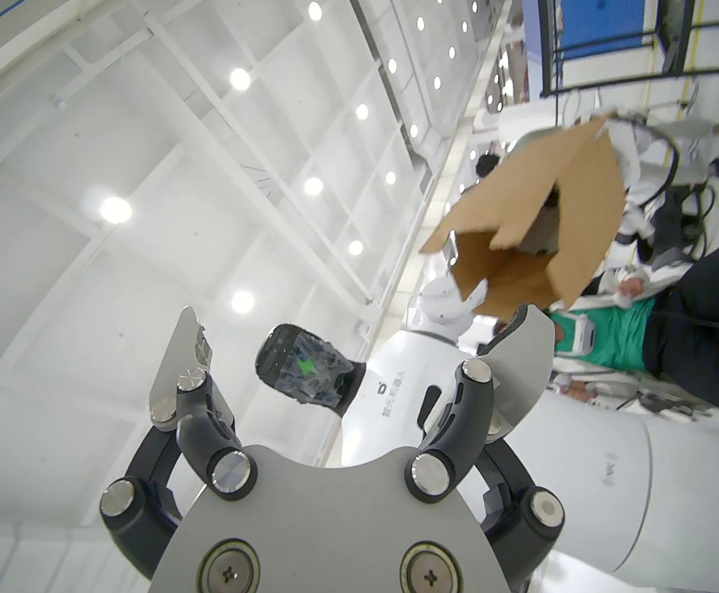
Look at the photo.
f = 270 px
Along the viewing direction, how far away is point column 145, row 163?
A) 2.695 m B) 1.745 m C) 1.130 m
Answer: A
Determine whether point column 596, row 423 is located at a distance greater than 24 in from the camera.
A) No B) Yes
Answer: A
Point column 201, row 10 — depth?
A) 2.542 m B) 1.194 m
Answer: A
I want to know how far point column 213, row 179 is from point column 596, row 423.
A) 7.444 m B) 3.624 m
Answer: B
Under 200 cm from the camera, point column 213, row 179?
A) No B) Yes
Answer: A
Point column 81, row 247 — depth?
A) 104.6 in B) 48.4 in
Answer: A
